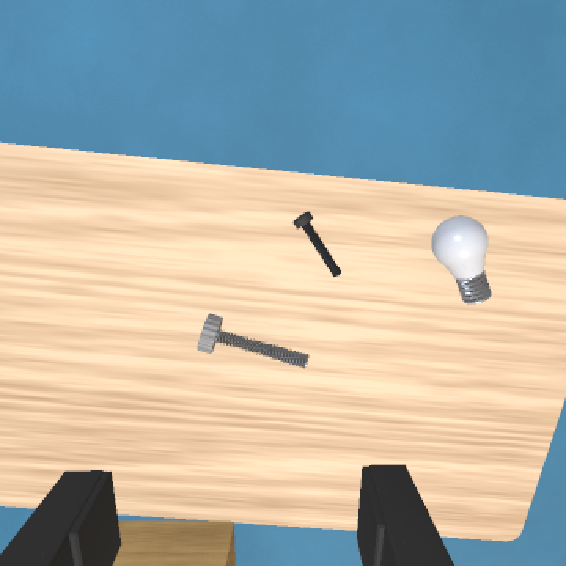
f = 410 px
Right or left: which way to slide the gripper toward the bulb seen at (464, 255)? right
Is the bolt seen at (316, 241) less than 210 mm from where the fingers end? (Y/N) Y
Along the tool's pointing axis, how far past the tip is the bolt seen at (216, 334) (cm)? 9.9 cm forward.
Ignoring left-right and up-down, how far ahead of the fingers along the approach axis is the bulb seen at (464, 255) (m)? Still 0.087 m.
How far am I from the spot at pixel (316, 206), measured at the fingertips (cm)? I estimate 13.3 cm.
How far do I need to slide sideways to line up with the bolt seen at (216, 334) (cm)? 2.1 cm to the left, roughly.
